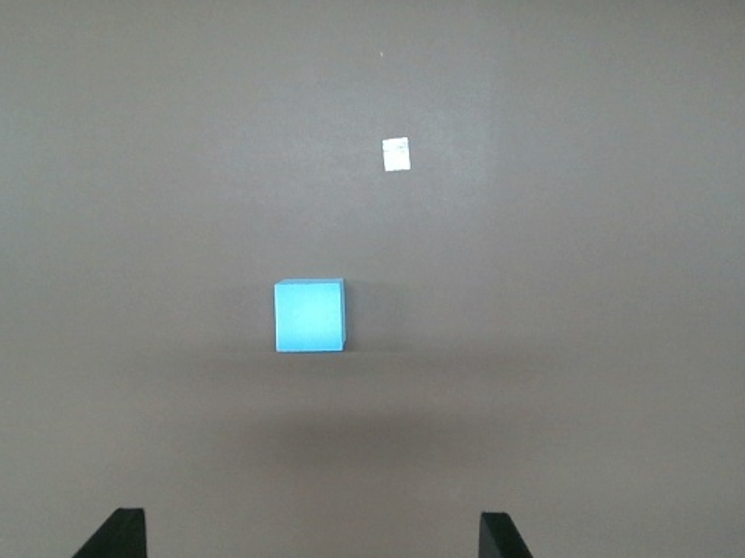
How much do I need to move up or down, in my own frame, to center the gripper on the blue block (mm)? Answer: Up by 35 mm.
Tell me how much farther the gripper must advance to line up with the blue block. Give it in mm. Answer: 337 mm.
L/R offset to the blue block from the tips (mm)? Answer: Left by 27 mm.
